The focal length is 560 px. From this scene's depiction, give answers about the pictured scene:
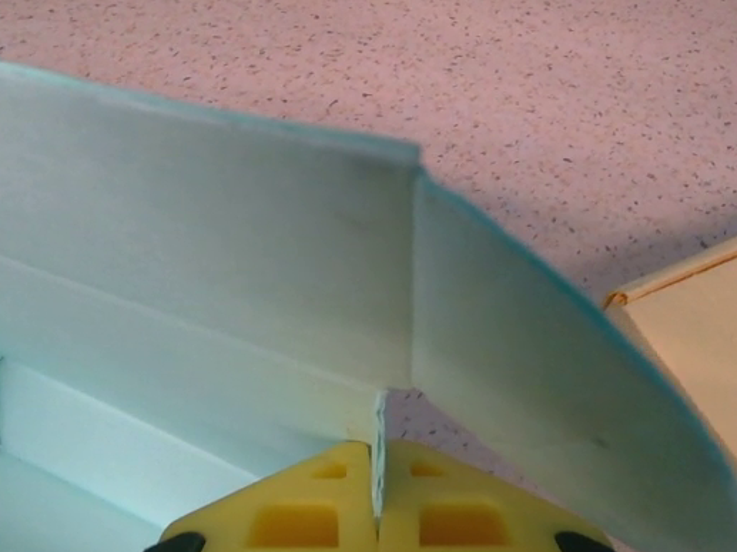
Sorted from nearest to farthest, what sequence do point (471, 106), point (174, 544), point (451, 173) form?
point (174, 544) → point (451, 173) → point (471, 106)

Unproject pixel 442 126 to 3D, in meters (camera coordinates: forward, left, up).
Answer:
(0.286, -0.038, 0.077)

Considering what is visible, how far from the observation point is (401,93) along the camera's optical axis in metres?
0.301

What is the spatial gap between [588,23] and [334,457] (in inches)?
13.28

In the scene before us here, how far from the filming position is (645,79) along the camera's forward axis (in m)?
0.304

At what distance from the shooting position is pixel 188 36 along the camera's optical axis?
0.333m

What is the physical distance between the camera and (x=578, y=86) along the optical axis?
0.989 feet

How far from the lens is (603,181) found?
0.864 feet

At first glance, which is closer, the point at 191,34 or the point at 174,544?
the point at 174,544

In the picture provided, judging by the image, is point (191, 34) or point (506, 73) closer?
point (506, 73)

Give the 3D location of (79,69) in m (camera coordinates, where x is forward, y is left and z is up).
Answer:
(0.318, 0.167, 0.120)

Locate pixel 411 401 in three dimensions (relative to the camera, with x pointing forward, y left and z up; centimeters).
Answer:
(20.6, -1.6, -4.6)

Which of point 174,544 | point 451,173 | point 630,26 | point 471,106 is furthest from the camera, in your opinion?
point 630,26

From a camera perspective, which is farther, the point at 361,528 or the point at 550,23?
the point at 550,23

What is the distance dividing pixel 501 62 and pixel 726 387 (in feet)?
0.715

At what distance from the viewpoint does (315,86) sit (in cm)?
30.5

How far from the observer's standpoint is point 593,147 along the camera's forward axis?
0.276 metres

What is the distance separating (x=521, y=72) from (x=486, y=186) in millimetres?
90

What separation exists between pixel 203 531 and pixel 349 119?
0.826 feet

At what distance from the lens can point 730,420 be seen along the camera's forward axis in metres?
0.159

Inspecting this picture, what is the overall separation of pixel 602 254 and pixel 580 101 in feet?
0.329

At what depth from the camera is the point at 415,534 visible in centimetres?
6.5

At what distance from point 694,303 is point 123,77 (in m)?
0.304
